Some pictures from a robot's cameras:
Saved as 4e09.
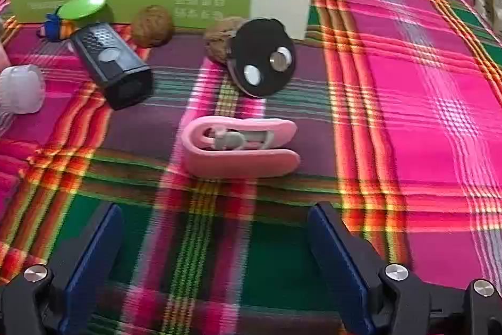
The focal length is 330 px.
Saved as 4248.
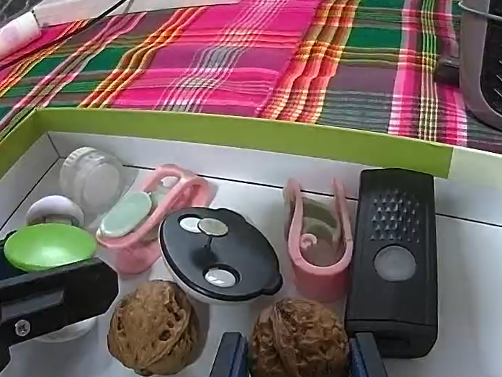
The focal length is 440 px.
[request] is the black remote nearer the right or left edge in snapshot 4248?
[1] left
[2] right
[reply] 2
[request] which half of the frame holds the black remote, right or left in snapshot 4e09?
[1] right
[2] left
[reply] 2
